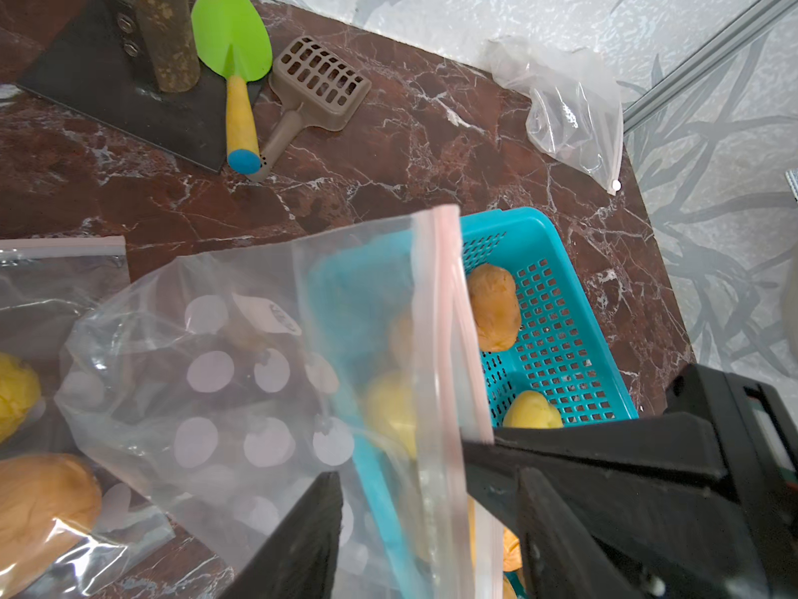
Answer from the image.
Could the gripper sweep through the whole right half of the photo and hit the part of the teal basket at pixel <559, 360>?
Yes.
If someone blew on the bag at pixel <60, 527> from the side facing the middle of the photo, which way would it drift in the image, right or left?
Left.
